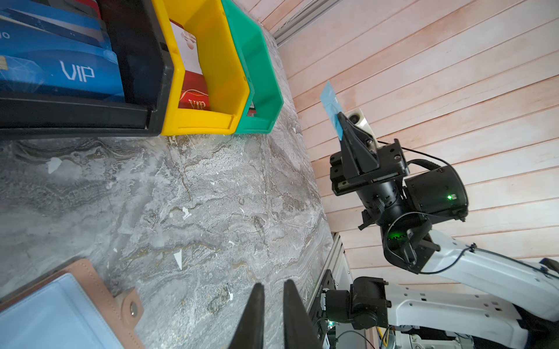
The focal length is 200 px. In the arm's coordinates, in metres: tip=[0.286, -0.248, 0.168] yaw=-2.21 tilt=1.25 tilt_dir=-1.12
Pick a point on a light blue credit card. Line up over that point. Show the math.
Light blue credit card: pixel (331, 106)
Going straight down, the gripper lands at: (126, 299)
Offset right in the image ≈ 0.095 m
Offset up in the image ≈ 0.197 m
Image right, in the arm's axes = (cos(yaw), sin(yaw)) = (cos(-2.21), sin(-2.21)) = (-0.597, -0.803)
Image up, in the arm's axes = (-sin(yaw), cos(yaw)) = (0.803, -0.597)
Move = offset right × image right + offset up × image up = 0.095 × (-0.597, -0.803) + 0.197 × (0.803, -0.597) = (0.101, -0.194) m
Goal = tip + move = (0.286, -0.248) + (0.101, -0.194) = (0.387, -0.442) m
Distance to move = √(0.101² + (-0.194)²) = 0.219 m
Lined up already (within 0.02 m)? 0.219 ≥ 0.02, so no
